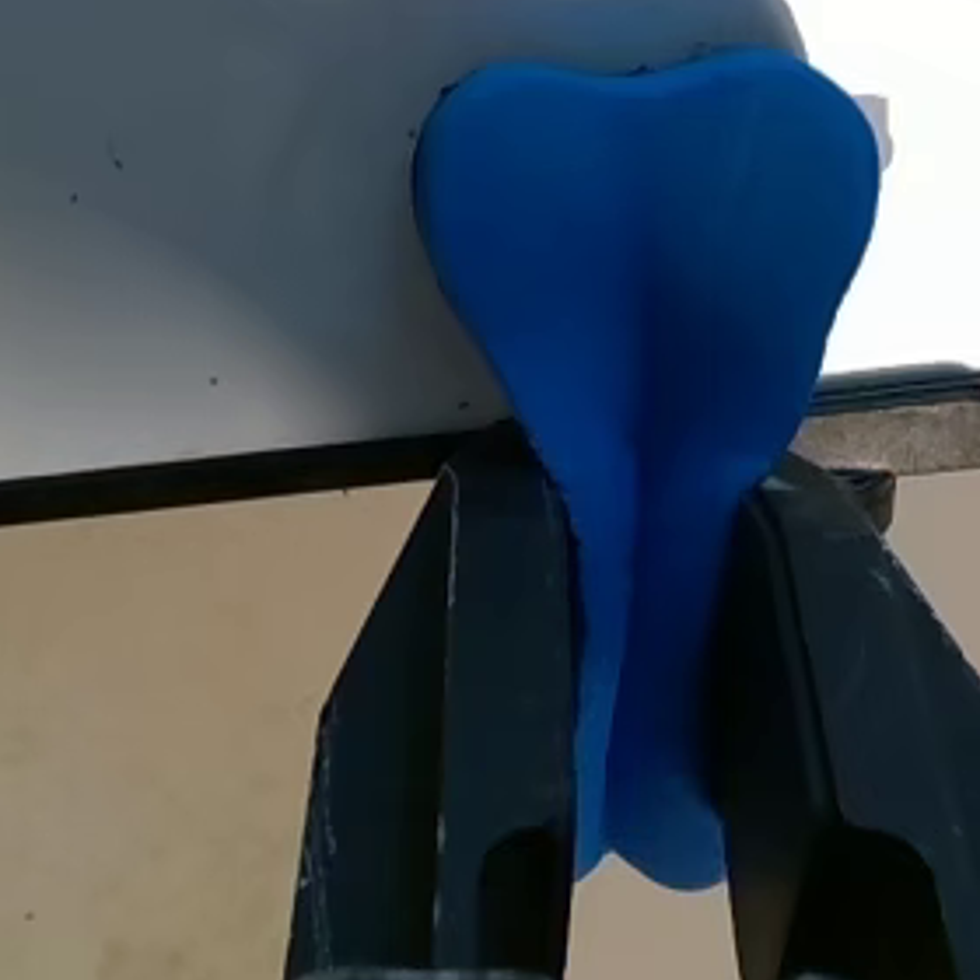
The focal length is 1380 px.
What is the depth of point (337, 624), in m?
0.179
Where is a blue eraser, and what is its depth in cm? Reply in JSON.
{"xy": [649, 239], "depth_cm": 10.4}
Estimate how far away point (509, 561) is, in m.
0.097
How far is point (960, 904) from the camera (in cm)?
7.5
